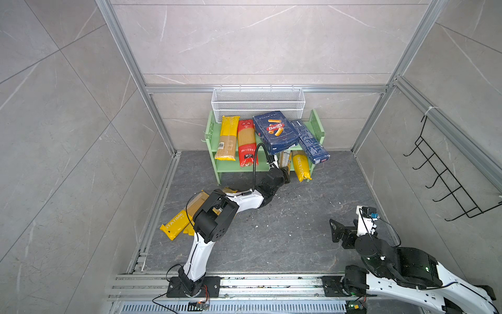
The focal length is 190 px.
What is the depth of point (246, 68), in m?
0.87
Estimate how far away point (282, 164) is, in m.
0.92
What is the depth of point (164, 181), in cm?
113.7
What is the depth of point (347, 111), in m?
1.05
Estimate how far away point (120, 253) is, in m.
0.78
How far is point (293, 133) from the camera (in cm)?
82.4
